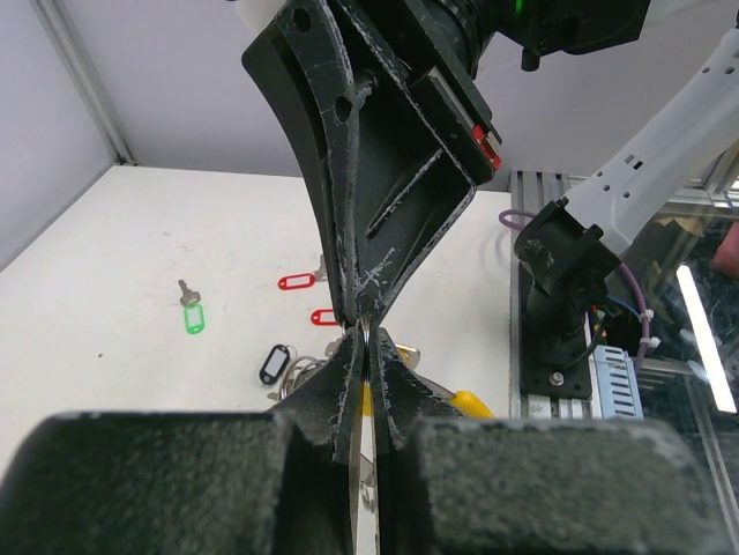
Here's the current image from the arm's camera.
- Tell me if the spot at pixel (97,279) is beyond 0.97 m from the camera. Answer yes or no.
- No.
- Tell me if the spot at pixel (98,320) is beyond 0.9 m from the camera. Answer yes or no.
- No.
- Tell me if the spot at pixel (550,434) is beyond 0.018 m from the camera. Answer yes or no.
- Yes.
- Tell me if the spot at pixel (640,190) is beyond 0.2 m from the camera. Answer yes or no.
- Yes.
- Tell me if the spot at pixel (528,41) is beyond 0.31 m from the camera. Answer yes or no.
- No.
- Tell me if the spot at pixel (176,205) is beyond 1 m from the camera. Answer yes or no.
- No.
